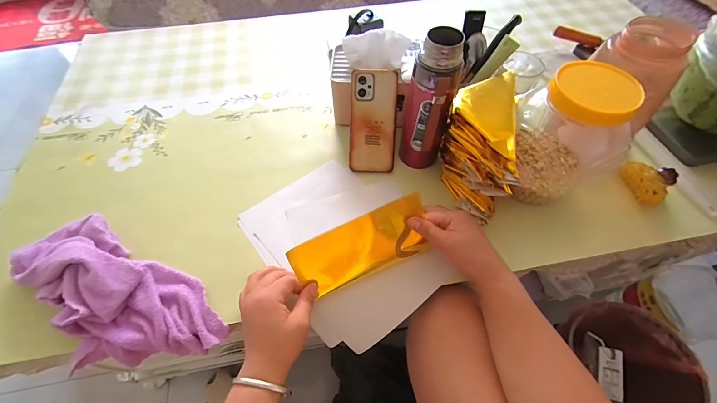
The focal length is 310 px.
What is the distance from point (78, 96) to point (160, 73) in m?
0.17

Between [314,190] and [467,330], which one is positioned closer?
[467,330]

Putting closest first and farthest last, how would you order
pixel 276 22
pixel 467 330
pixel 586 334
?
pixel 467 330 → pixel 586 334 → pixel 276 22

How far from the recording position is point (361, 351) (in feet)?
1.39

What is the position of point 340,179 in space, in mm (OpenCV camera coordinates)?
(-31, -36, 526)

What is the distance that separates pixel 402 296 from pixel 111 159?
565 millimetres

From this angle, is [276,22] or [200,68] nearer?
[200,68]

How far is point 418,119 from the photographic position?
0.46 metres

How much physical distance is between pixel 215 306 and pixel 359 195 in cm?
26.4

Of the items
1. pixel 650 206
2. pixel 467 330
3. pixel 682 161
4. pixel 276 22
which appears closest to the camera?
pixel 467 330

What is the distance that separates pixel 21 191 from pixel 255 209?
413 mm

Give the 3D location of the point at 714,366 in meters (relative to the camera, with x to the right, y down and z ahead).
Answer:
(0.988, 0.459, 0.880)

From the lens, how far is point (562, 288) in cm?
72.8

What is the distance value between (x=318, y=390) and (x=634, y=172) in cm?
116.1

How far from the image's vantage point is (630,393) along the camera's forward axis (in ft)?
2.05

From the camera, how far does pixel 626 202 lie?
49.6cm

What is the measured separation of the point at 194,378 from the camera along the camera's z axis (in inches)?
31.52

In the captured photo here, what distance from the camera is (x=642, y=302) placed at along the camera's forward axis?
0.74 m

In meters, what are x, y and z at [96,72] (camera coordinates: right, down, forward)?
(-0.603, -0.295, 0.713)

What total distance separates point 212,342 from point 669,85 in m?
0.68

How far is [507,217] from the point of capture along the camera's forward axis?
55.7cm

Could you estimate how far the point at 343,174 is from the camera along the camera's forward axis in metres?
0.54
